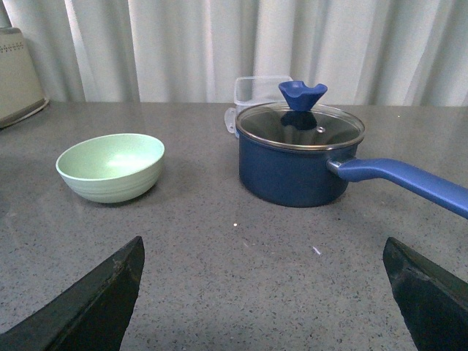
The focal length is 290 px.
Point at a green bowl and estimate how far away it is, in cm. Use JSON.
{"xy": [109, 166], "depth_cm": 43.8}
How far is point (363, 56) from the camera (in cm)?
70.3
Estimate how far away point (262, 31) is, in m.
0.681
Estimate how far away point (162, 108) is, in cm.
73.8
